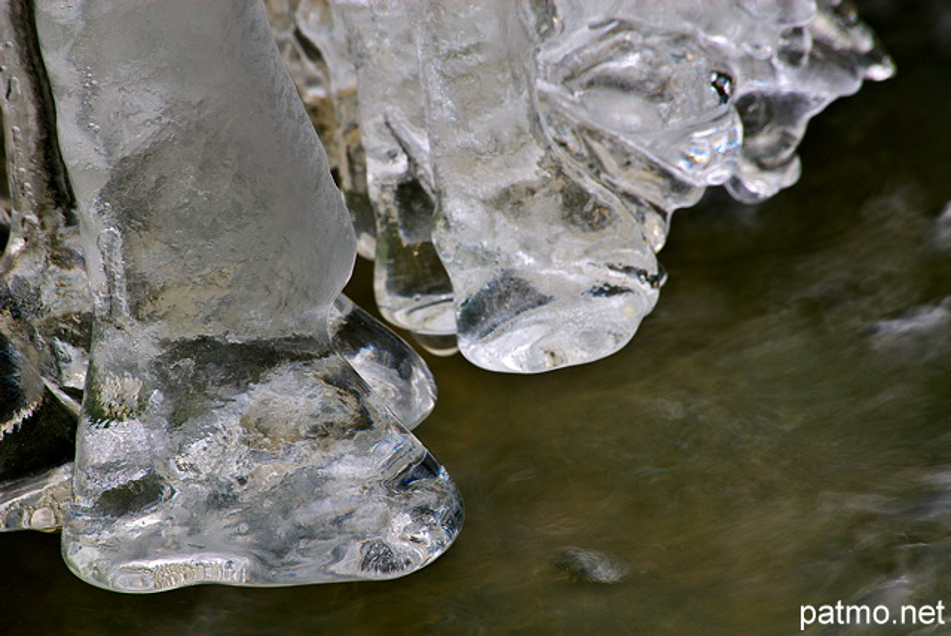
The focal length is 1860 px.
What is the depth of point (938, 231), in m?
0.56
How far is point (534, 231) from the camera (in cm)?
51.2
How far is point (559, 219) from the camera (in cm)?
51.2
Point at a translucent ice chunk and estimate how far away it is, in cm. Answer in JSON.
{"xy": [384, 363], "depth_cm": 50.5}
